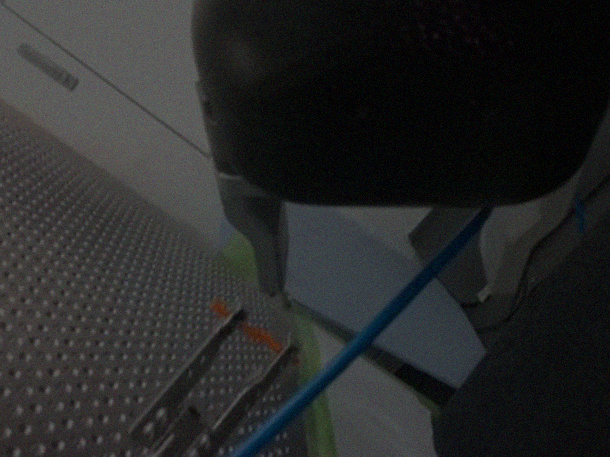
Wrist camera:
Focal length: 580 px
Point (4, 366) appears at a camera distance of 363 mm.
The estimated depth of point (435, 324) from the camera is 1191 mm.
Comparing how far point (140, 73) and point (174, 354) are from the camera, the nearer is point (174, 354).
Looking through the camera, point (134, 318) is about 518 mm away.
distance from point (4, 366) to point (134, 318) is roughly 159 mm
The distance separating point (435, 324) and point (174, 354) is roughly 788 mm.
